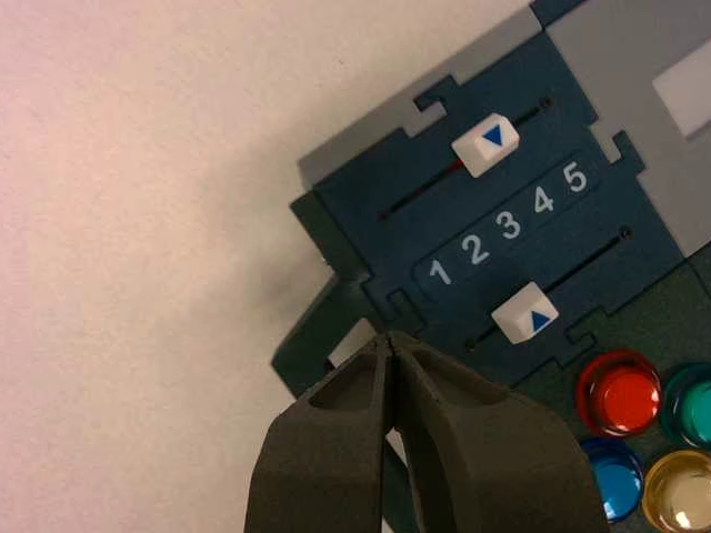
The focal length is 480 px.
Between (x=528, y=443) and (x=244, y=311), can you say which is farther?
(x=244, y=311)

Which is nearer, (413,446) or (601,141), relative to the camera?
(413,446)

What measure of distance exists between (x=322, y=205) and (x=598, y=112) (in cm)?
10.4

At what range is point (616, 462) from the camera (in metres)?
0.170

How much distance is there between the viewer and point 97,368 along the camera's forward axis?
0.805ft

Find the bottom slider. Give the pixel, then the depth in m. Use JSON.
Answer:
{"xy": [523, 313], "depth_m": 0.157}

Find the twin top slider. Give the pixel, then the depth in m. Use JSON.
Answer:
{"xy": [486, 142], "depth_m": 0.153}

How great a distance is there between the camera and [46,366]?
0.798 feet

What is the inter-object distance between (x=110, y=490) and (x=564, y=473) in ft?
0.835

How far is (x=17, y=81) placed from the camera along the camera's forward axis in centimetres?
23.5

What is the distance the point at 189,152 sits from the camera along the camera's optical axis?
24.4cm

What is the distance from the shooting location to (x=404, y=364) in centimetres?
11.4

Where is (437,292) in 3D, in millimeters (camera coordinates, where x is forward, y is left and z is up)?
(169, -29, -9)

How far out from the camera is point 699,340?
17.8 cm

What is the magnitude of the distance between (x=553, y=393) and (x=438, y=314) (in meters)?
0.053

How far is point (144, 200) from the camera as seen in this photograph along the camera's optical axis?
0.797ft

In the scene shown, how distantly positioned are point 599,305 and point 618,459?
56 millimetres

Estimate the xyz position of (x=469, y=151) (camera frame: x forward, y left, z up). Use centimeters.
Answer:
(15.7, -3.7, 3.8)

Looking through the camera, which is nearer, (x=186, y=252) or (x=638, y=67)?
(x=638, y=67)
